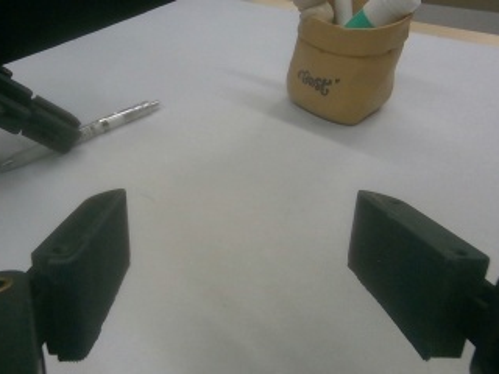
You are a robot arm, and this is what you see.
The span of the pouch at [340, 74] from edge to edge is 0.076 metres.
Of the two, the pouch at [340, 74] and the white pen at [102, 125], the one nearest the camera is the pouch.
